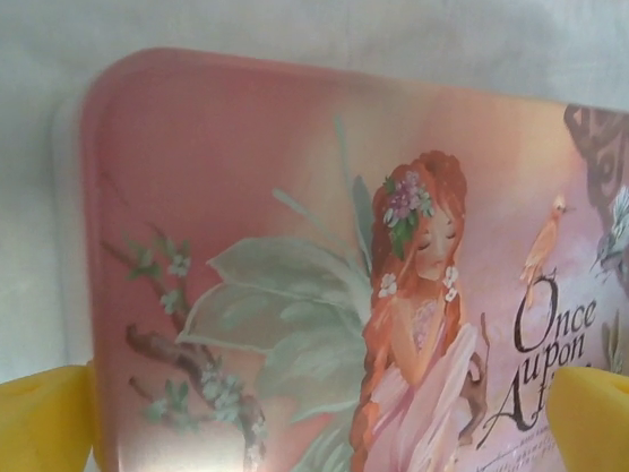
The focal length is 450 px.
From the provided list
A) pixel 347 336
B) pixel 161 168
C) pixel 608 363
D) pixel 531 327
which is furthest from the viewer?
pixel 608 363

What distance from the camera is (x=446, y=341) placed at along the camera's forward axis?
122mm

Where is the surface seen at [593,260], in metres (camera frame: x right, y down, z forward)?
(0.106, 0.009, 0.166)

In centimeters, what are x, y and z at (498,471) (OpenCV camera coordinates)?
(6.5, 8.2, 15.6)

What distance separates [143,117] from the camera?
0.067 meters

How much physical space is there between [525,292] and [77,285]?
0.483 ft

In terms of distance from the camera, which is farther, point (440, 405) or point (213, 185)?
point (440, 405)

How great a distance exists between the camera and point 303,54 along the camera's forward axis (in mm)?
177

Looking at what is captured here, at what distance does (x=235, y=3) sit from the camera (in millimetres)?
158

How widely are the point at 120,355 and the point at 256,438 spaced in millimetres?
34

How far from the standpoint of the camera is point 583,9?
28.0cm

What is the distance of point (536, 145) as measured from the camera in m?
0.129

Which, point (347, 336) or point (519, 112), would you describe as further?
point (519, 112)

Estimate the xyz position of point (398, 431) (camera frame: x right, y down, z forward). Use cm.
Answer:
(2.2, 5.2, 11.8)

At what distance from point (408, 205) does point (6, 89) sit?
11.9cm

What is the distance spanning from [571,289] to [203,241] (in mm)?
142

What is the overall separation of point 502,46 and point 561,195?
5.50 inches

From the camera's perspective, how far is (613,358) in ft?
0.643

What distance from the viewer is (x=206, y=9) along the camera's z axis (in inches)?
6.00

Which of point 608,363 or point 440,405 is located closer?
point 440,405

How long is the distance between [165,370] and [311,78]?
58 millimetres

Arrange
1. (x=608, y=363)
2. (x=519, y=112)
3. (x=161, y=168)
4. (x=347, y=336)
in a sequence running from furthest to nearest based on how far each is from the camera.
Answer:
(x=608, y=363) → (x=519, y=112) → (x=347, y=336) → (x=161, y=168)

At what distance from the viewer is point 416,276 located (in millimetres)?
110
